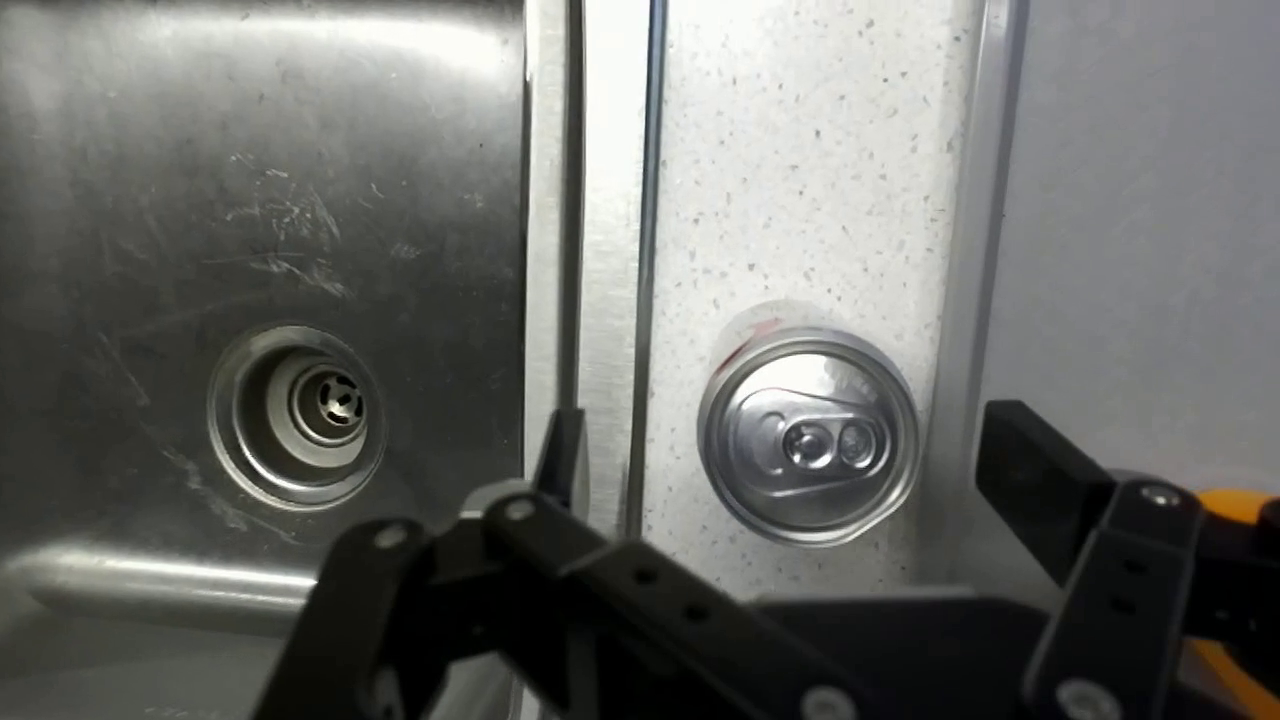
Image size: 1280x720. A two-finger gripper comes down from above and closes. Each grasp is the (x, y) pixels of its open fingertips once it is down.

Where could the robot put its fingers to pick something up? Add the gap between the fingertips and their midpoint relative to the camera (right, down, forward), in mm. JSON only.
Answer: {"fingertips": [[674, 455], [933, 371]], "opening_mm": 78, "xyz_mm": [45, 18, 212]}

